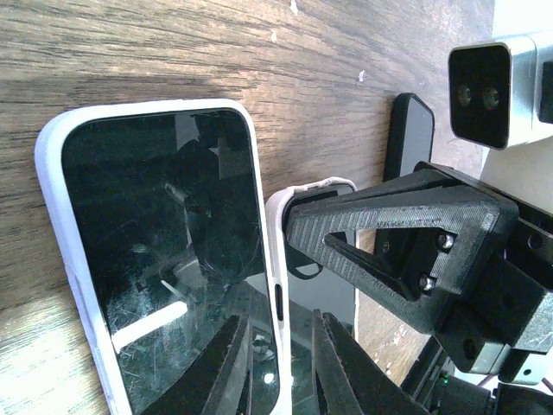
**Question:** Depth of pixel (57, 15) from the viewer in centimeters? Answer in JSON.
**Answer:** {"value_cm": 9.1}

**Question:** If I'm looking through this camera, how far away is pixel (38, 316) in centimeters? Answer in JSON.
**Answer:** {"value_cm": 9.5}

**Question:** From the camera's point of view, is pixel (254, 279) or pixel (64, 135) farther away? Answer in JSON.
**Answer:** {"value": "pixel (254, 279)"}

